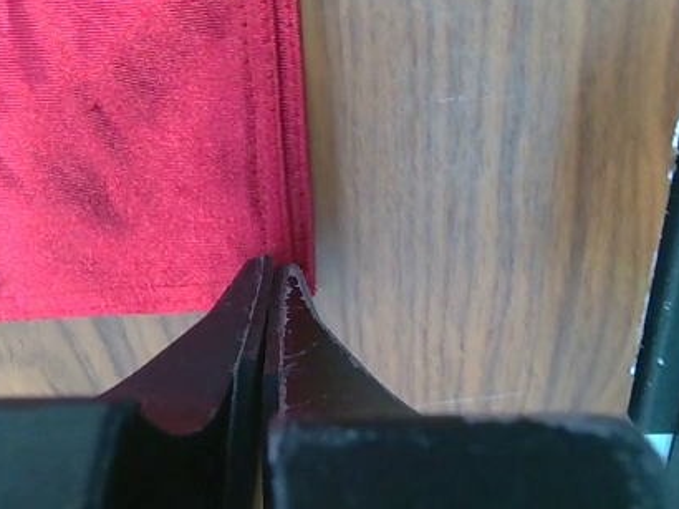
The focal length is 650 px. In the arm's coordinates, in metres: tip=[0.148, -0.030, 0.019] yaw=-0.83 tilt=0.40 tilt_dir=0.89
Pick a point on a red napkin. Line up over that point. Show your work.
Red napkin: pixel (37, 63)
Going straight down, the gripper lands at: (279, 251)
Gap right in the image ≈ -0.052 m
Gap up in the image ≈ 0.046 m
Image right, in the arm's axes = (cos(yaw), sin(yaw)) = (cos(-0.83), sin(-0.83)) = (0.675, -0.738)
Image up, in the arm's axes = (-sin(yaw), cos(yaw)) = (0.738, 0.675)
Move = gap right × image right + gap up × image up = -0.052 × (0.675, -0.738) + 0.046 × (0.738, 0.675) = (-0.001, 0.069) m
Goal = tip + move = (0.148, -0.030) + (-0.001, 0.069) = (0.147, 0.039) m
Length of the move = √((-0.001)² + 0.069²) = 0.069 m
Lined up to begin with (within 0.02 m)? 0.069 ≥ 0.02, so no
